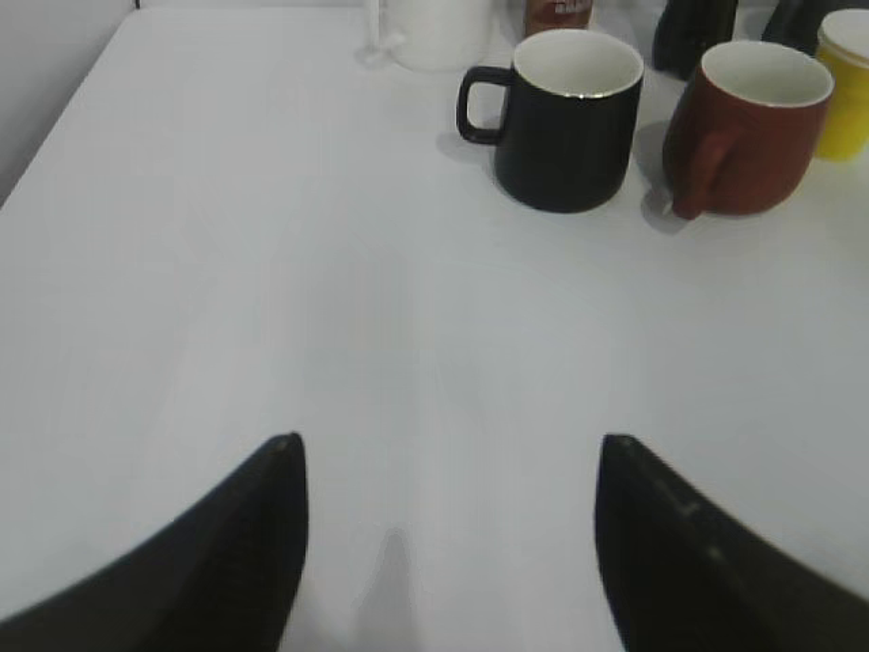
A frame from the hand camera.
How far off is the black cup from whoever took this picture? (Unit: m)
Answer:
0.400
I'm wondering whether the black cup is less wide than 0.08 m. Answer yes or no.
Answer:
no
